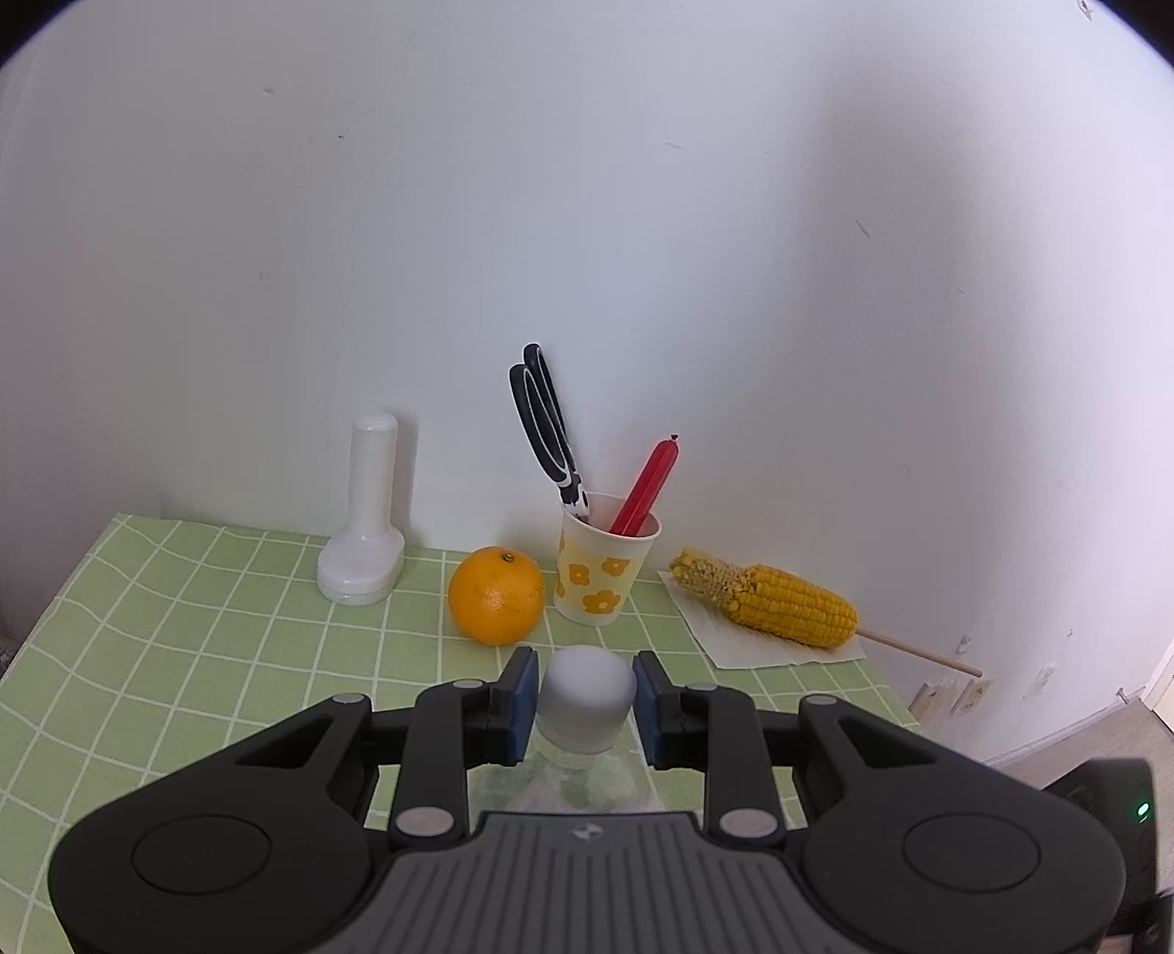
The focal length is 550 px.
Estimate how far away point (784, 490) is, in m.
0.468
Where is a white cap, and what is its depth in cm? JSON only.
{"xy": [588, 687], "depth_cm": 12.6}
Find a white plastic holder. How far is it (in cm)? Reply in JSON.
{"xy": [360, 561], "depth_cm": 35.0}
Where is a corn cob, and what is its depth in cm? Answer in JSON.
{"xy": [772, 601], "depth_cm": 41.2}
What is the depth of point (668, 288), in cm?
36.7
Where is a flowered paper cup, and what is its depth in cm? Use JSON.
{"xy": [601, 564], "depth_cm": 36.4}
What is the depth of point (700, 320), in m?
0.383
